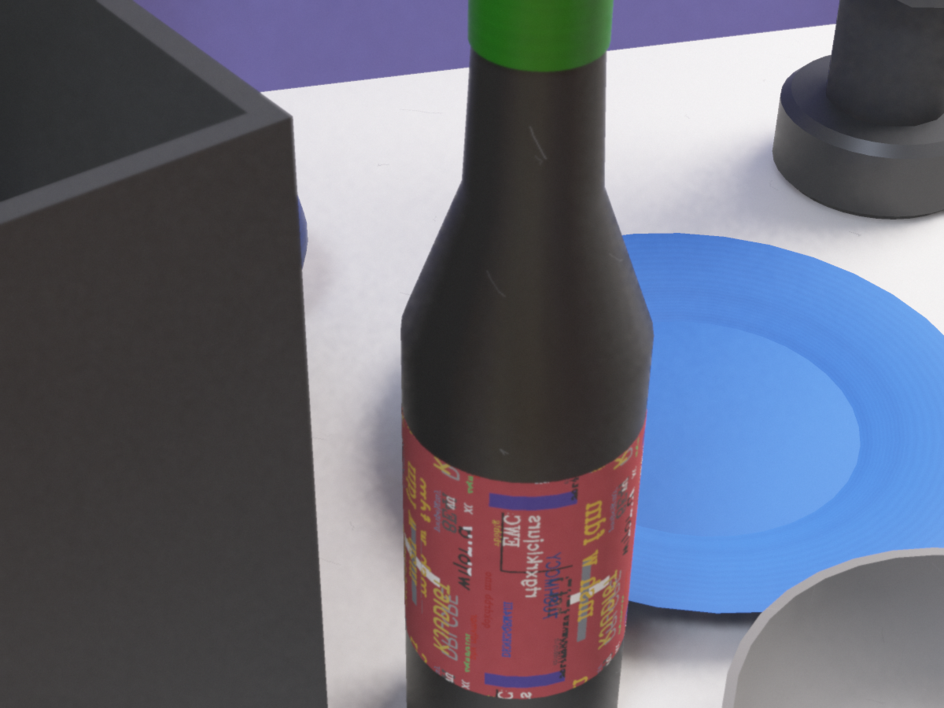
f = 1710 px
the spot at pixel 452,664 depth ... 441 millimetres
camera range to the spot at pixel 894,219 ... 693 millimetres
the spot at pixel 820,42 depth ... 813 millimetres
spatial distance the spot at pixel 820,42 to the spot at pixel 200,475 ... 541 millimetres
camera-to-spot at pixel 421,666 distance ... 455 millimetres
